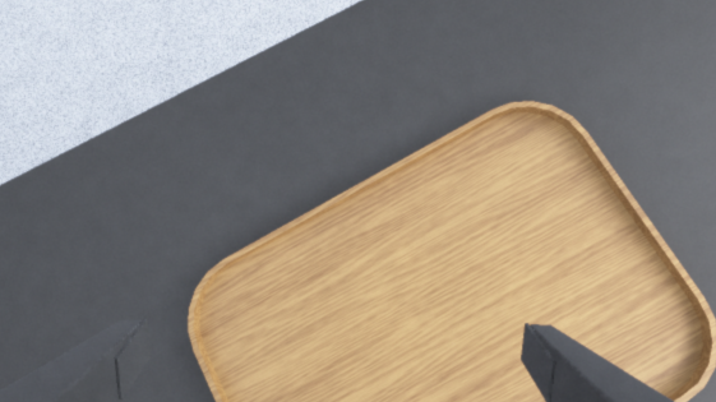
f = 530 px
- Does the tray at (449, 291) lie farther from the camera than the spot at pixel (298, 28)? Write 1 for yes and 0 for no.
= 0
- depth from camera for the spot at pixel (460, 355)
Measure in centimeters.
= 35
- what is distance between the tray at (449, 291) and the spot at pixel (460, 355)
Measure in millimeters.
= 42
